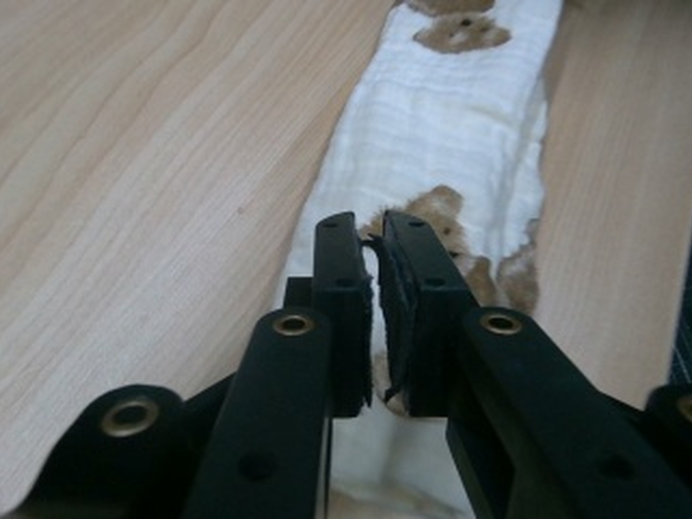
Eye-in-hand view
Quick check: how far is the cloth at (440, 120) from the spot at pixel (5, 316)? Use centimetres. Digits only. 16.3
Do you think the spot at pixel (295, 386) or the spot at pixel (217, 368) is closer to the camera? spot at pixel (295, 386)
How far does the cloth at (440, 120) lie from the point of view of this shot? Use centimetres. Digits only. 17.4
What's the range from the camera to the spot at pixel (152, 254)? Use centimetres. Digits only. 16.1
